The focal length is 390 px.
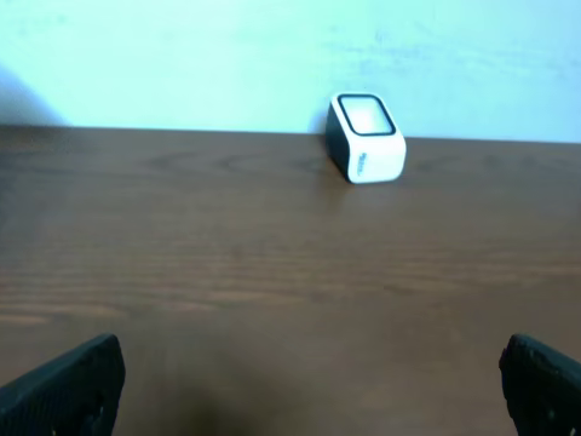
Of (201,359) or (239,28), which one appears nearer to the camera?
(201,359)

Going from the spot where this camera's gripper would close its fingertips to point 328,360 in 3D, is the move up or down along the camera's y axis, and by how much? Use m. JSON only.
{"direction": "down", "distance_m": 0.083}

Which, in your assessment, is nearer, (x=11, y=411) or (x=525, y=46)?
(x=11, y=411)

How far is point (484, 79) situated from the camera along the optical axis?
2.091ft

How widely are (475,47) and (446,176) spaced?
20.8cm

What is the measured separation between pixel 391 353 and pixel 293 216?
196 mm

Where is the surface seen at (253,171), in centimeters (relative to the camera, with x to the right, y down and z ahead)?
(-4.9, -6.2, 53.1)

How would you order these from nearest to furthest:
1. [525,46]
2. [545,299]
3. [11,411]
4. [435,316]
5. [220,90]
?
[11,411]
[435,316]
[545,299]
[220,90]
[525,46]

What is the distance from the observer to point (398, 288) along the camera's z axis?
0.395 m

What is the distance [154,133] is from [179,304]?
0.316 metres

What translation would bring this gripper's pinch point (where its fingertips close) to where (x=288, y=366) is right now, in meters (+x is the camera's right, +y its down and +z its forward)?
(-0.005, 0.084, 0.217)

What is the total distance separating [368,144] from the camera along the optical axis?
0.505 meters

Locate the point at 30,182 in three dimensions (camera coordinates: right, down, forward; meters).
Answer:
(-0.292, -0.040, 0.453)

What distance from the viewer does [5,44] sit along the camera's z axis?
48.2 cm

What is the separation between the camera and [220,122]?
23.52 inches

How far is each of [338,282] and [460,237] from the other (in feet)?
0.616

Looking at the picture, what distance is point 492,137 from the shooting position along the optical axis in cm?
71.3

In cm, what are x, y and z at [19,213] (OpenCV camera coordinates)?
(-27.6, -0.4, 41.1)

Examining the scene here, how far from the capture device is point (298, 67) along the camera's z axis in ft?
1.858

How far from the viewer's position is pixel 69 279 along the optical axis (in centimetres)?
35.3

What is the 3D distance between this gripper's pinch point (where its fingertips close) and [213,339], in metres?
0.246

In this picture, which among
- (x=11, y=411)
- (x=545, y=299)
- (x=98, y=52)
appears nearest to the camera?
(x=11, y=411)

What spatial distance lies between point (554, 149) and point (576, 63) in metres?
0.159

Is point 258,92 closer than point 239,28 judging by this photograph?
No

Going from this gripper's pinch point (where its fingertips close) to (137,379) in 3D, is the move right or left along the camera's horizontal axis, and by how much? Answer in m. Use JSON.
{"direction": "left", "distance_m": 0.115}

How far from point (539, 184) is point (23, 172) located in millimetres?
725

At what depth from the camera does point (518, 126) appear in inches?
27.86
